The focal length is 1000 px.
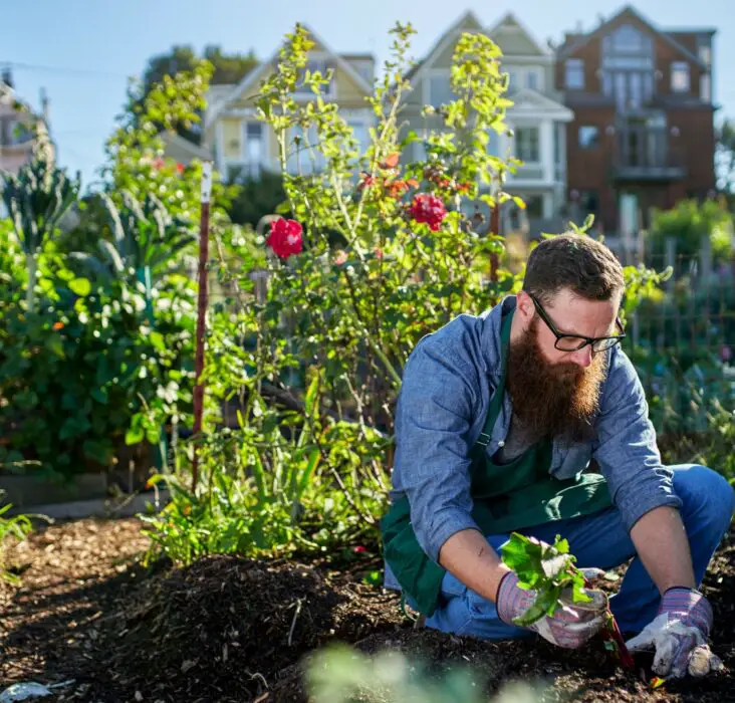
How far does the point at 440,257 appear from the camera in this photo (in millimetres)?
3523

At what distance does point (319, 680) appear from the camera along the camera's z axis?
1932mm

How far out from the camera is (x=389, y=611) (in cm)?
290

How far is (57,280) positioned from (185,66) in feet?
123

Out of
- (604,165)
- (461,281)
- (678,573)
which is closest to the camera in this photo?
(678,573)

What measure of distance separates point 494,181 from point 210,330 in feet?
4.15

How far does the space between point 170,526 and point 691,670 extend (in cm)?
195

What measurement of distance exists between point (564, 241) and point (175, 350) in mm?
3009

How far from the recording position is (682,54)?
35.5 meters

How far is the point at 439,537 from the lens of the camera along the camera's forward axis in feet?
7.14

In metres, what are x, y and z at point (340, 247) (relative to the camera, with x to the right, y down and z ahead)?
(-0.11, -0.42, 4.05)

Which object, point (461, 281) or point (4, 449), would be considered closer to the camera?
point (461, 281)

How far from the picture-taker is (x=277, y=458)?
3697mm

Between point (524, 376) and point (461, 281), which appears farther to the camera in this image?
point (461, 281)

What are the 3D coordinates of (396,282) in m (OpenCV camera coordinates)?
(0.10, -0.25, 3.56)

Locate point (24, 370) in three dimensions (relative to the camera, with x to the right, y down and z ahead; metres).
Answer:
(-1.64, 0.09, 4.78)

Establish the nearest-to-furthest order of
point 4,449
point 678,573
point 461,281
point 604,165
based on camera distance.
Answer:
point 678,573, point 461,281, point 4,449, point 604,165

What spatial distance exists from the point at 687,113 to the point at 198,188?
31.1 metres

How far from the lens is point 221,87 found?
31.2 metres

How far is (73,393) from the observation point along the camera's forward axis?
15.7 feet

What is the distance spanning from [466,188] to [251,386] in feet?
3.49

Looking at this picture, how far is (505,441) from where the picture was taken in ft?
8.18

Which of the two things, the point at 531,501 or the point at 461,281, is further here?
the point at 461,281
